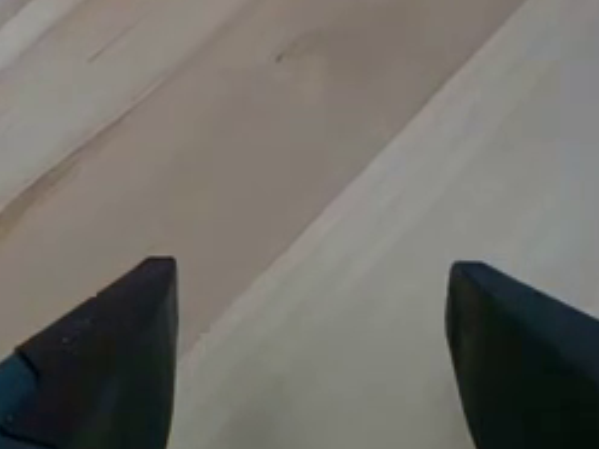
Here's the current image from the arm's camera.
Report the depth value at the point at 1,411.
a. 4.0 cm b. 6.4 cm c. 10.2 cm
b
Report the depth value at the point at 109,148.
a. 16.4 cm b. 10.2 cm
a
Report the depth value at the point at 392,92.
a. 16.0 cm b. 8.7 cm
a
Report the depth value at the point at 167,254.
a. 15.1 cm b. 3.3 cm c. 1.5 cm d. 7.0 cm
a
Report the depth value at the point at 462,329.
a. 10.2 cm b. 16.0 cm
a
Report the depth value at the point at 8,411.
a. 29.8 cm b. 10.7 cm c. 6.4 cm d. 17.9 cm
c
